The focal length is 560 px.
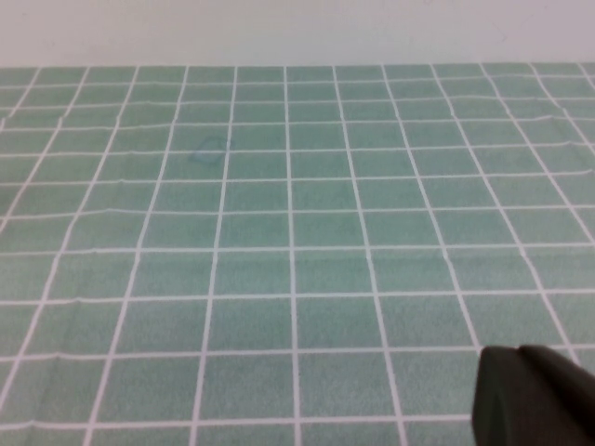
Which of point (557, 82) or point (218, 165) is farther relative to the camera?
point (557, 82)

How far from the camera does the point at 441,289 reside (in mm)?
347

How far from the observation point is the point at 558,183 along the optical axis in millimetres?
433

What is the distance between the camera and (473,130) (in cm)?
49.5

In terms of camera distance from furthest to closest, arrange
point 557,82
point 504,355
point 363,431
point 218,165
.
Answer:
point 557,82, point 218,165, point 363,431, point 504,355

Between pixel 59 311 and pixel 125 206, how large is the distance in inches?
4.13

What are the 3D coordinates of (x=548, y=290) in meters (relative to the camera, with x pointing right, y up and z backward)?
(0.159, -0.036, -0.347)

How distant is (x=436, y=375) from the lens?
0.300 m

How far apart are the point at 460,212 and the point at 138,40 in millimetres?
374

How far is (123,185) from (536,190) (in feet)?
1.033

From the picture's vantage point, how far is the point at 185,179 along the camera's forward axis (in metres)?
0.440

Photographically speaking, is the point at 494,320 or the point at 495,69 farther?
the point at 495,69

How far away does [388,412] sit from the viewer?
28.4cm

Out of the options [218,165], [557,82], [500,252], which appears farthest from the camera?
[557,82]

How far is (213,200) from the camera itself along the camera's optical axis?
16.51 inches

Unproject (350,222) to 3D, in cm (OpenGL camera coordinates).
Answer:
(4.3, 0.6, -39.9)

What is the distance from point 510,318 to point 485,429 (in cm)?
24.4

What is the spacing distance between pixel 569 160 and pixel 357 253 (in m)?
0.212

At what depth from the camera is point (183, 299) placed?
1.125 feet

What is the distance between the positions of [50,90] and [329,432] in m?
0.441

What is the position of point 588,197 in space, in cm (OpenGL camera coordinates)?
(22.1, 2.5, -41.9)

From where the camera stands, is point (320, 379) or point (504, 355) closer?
point (504, 355)

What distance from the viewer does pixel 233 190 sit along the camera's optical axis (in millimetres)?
430
